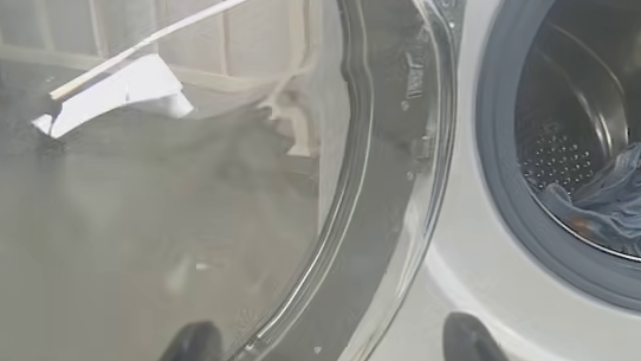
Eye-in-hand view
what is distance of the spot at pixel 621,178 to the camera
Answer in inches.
21.7

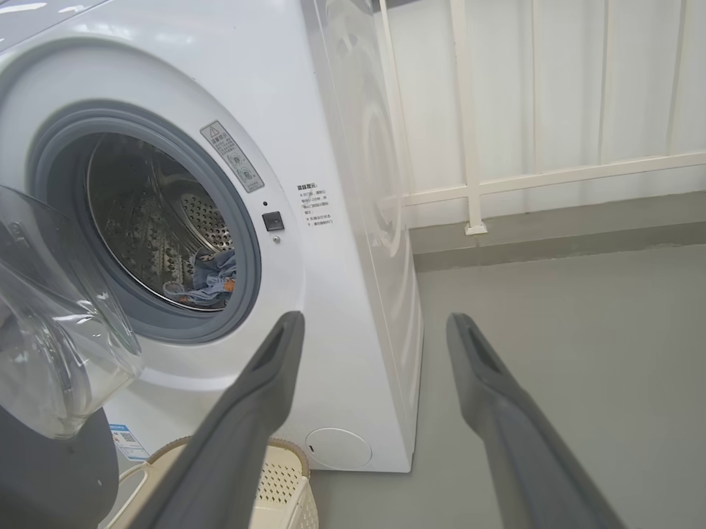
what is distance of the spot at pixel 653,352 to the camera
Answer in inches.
28.0

